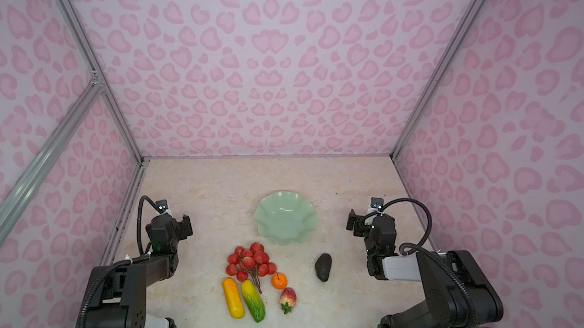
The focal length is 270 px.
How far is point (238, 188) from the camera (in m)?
1.12
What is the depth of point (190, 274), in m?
0.89
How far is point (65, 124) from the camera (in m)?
0.78
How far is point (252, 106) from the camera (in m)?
1.07
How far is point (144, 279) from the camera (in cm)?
48.9
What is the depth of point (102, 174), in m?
1.01
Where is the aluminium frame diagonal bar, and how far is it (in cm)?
(94, 85), 91.4 cm
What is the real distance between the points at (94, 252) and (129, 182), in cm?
36.3
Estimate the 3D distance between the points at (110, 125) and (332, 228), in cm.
94.3
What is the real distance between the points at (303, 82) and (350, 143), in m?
0.40
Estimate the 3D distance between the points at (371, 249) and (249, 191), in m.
0.52
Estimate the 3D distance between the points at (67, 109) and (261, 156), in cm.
75.1
